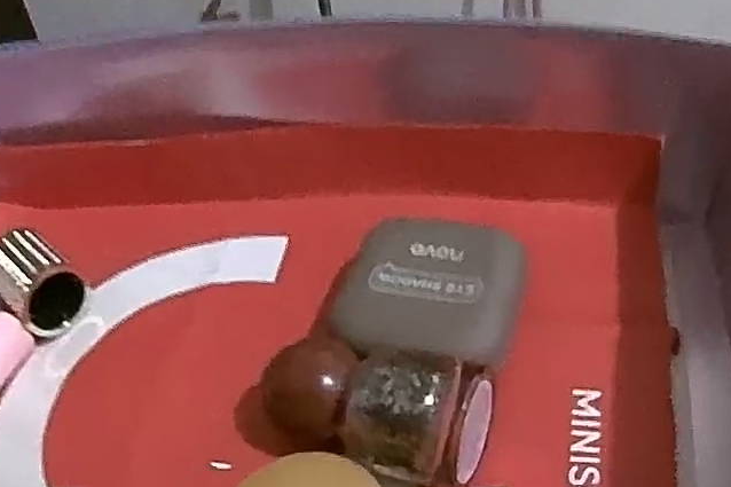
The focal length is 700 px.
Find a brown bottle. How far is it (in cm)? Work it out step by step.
Location: (406, 414)
Edge pixels: (261, 377), (487, 434)
Size in pixels = sqrt((487 - 261)^2 + (434 - 377)^2) = 233 px
True size ≈ 5.6 cm
Distance from the camera = focal length * true size / size in pixels = 700 * 5.6 / 233 = 16.8 cm
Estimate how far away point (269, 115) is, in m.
0.23
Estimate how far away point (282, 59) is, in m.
0.21
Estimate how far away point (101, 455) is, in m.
0.19
